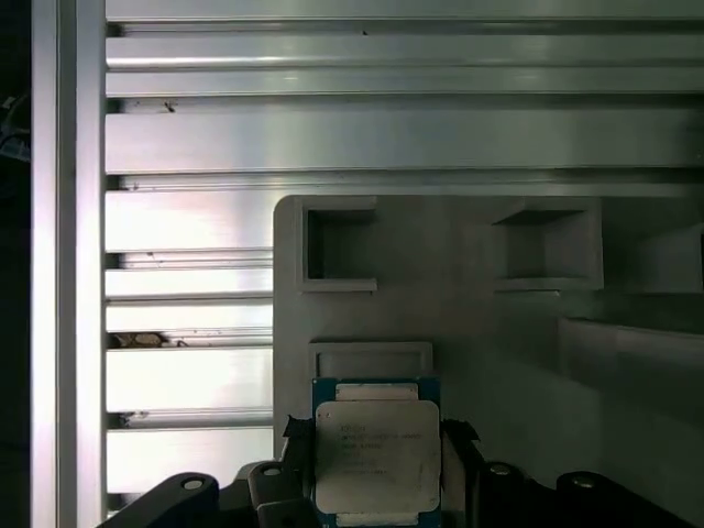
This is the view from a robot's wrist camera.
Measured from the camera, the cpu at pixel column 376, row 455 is 15 cm away.
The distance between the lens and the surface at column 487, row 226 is 22 cm.
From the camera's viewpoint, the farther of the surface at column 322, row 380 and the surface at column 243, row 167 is the surface at column 243, row 167.
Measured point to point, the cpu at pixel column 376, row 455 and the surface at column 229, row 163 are 16 cm apart.
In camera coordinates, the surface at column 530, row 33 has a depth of 23 cm.
